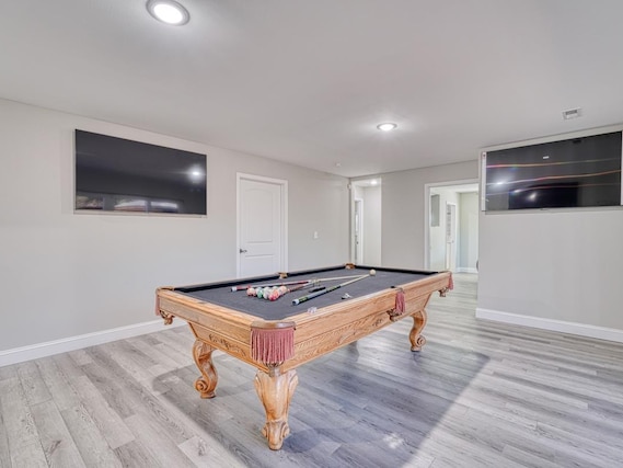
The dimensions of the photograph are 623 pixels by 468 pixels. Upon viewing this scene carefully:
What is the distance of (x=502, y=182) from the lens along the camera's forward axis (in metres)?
3.93

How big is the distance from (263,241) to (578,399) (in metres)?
3.90

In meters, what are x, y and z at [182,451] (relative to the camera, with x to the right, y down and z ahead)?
(-0.69, 1.16, 1.67)

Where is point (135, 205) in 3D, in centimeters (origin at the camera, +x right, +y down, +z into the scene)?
(-194, -31, 344)

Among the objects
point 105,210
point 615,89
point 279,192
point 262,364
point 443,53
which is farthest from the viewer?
point 279,192

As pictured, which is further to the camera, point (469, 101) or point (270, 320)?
point (469, 101)

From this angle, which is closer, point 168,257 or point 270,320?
point 270,320

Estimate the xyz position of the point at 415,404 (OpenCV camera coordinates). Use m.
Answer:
(0.71, 1.16, 2.09)

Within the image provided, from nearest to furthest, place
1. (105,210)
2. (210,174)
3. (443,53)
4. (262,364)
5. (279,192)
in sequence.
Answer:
(262,364) < (443,53) < (105,210) < (210,174) < (279,192)

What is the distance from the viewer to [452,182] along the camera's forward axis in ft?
16.8

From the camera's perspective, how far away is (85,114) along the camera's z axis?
3.07 m

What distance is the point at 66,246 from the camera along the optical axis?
120 inches

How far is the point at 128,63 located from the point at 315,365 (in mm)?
2728

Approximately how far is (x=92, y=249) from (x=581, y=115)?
5.05 metres

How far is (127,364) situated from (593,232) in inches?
193

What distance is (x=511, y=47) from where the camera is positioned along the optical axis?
74.3 inches

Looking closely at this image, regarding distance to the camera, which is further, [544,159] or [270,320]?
[544,159]

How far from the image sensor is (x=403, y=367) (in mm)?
2646

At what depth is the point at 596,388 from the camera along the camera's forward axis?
2281mm

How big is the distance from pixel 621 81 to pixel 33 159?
495 centimetres

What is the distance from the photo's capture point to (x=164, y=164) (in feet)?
12.0

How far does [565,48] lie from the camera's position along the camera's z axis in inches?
74.7

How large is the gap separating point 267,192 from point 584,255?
4.12 metres
